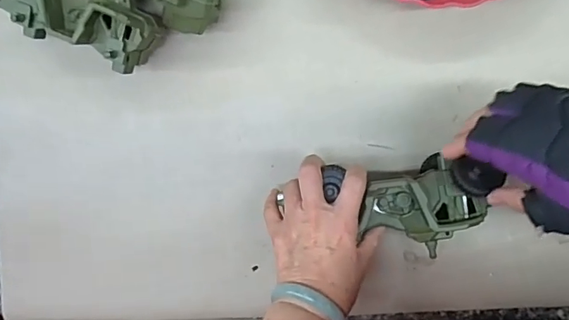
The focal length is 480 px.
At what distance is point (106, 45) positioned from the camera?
1.555 feet

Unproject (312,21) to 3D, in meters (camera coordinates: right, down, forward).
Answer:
(0.030, -0.147, 0.501)

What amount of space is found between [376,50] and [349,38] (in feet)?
0.102

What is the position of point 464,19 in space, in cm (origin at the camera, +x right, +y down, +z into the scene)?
(18.5, -14.5, 49.3)

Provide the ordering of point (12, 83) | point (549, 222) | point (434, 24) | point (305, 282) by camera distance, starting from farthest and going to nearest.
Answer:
point (12, 83) → point (434, 24) → point (305, 282) → point (549, 222)

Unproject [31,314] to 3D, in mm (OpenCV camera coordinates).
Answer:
(-306, 186, 577)

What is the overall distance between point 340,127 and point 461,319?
0.232 m

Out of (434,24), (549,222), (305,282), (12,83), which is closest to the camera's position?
(549,222)

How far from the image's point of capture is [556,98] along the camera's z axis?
0.344 m

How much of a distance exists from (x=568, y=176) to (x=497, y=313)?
0.236 m

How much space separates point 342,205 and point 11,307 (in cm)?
42.9

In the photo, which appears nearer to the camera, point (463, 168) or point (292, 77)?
point (463, 168)

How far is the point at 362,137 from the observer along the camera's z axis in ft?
1.667

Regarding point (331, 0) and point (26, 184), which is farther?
point (26, 184)

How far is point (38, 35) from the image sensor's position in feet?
1.679

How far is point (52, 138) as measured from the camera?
0.559 metres

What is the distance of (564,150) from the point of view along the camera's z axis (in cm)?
31.8

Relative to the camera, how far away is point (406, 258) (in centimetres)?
50.5

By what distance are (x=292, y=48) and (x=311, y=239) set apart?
0.211 m

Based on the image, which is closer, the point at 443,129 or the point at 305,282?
the point at 305,282

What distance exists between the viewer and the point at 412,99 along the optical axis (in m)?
0.493

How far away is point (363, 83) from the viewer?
1.647 ft
